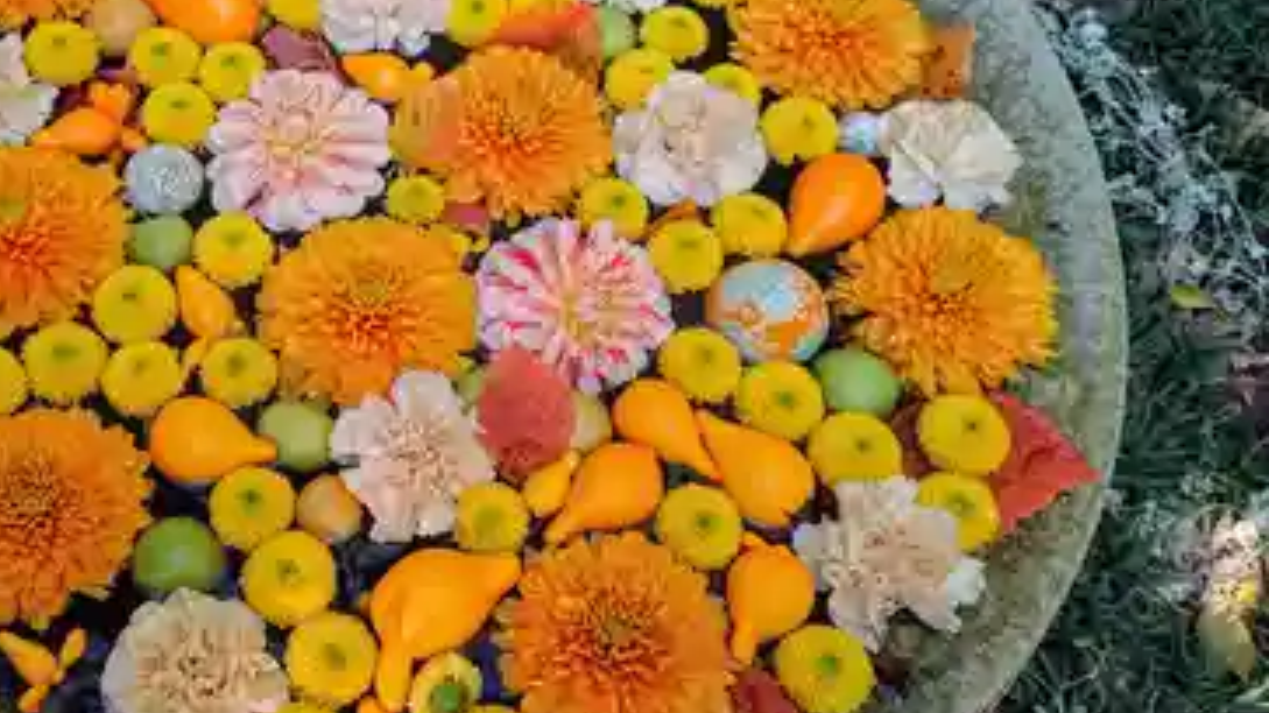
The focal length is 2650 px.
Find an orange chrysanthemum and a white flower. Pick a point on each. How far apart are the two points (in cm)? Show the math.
Orange chrysanthemum: at (617, 658), depth ≈ 92.8 cm
White flower: at (889, 560), depth ≈ 96.4 cm
Gap across the image ≈ 10.7 cm
Depth gap = 96.4 - 92.8 = 3.6 cm
Distance = √(gap across the image² + depth gap²) = √(10.7² + 3.6²) = 11.3 cm
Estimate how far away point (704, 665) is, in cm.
93.5
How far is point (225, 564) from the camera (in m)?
0.97
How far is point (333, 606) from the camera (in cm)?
96.7
